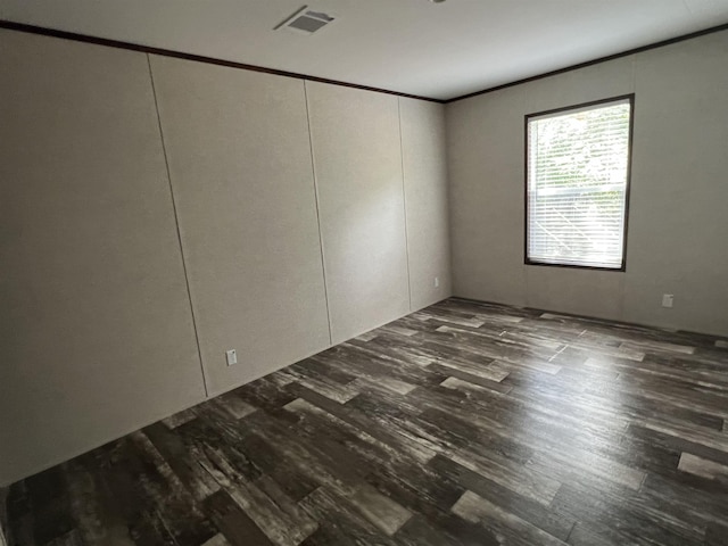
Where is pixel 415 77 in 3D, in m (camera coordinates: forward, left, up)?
(3.74, -0.53, 2.00)

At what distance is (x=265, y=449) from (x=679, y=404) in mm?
2766

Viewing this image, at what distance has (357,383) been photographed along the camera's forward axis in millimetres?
3096

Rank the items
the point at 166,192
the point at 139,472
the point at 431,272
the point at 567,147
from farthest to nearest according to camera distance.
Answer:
1. the point at 431,272
2. the point at 567,147
3. the point at 166,192
4. the point at 139,472

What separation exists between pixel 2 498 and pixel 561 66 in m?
5.58

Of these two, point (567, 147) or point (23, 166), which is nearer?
point (23, 166)

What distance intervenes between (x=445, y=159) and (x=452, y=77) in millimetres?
1355

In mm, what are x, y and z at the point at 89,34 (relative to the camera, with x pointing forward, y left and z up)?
(2279, 1715, 1488)

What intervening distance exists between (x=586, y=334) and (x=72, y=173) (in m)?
4.50

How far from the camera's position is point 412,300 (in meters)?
4.85

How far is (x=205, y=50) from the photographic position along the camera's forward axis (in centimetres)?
267

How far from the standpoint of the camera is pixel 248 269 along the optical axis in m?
3.17

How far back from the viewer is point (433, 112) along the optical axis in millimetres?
4836

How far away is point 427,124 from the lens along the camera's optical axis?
4.76 meters

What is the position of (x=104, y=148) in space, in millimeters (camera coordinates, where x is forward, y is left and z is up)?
(2404, 1712, 820)

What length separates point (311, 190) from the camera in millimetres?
3557

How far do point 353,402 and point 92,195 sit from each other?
2.30 m

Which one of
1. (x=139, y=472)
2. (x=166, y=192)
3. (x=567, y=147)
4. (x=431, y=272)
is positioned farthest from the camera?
(x=431, y=272)

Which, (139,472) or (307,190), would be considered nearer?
(139,472)

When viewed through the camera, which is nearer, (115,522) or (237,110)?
(115,522)

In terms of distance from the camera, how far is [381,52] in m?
2.95

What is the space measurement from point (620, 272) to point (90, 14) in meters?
4.84

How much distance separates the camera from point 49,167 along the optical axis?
7.29 ft
